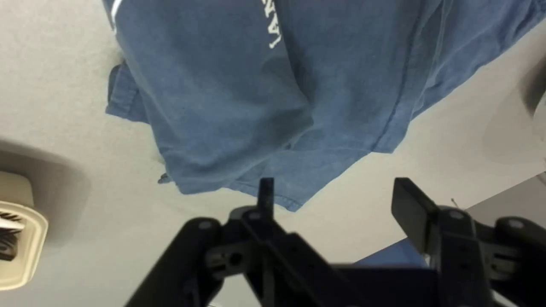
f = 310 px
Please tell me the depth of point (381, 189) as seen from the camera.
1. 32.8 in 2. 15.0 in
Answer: 2. 15.0 in
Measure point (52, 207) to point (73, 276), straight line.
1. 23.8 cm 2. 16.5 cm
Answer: 2. 16.5 cm
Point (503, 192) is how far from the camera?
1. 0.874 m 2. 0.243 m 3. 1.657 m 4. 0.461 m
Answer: 4. 0.461 m
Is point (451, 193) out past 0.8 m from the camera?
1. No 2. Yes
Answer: 1. No
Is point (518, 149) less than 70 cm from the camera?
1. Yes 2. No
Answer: 1. Yes
